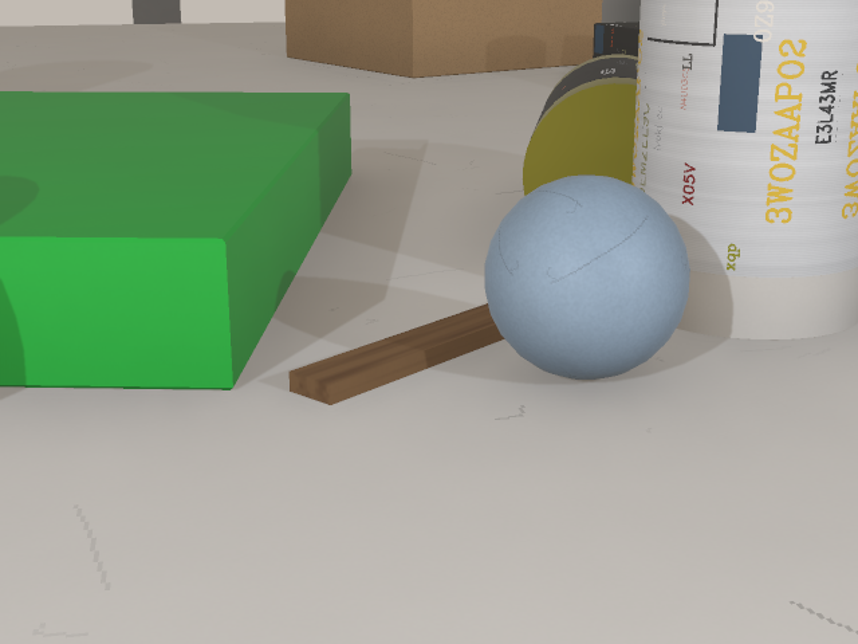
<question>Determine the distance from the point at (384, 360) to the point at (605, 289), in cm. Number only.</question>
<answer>5.1</answer>
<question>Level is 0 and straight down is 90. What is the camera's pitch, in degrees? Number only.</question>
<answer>17</answer>
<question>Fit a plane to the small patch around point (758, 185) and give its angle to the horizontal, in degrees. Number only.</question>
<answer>90</answer>
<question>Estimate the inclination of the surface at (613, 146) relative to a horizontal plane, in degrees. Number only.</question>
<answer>90</answer>
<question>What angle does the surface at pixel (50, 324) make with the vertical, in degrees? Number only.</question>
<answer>0</answer>
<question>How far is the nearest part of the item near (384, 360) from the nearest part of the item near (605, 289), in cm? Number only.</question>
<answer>1.1</answer>
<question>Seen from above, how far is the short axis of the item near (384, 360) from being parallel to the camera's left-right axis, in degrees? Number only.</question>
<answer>42</answer>
